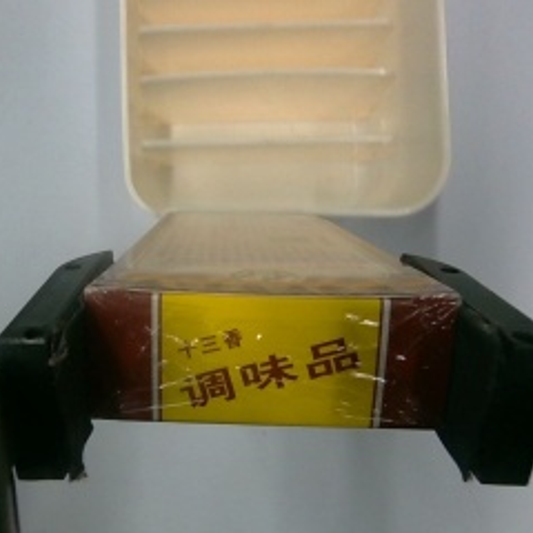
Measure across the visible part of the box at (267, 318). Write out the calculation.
Real size ≈ 5.5 cm
Edges: (87, 313), (451, 324)
Size in pixels = √((451 − 87)² + (324 − 313)²) = 364 px
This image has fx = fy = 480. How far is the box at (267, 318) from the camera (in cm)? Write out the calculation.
Depth = focal length × real size ÷ size in pixels = 480 × 5.5 ÷ 364 = 7.3 cm
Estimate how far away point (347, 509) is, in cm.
29.7
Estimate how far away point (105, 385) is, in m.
0.077
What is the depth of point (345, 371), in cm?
7.3
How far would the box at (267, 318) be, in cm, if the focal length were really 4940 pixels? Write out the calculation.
Depth = focal length × real size ÷ size in pixels = 4940 × 5.5 ÷ 364 = 74.6 cm
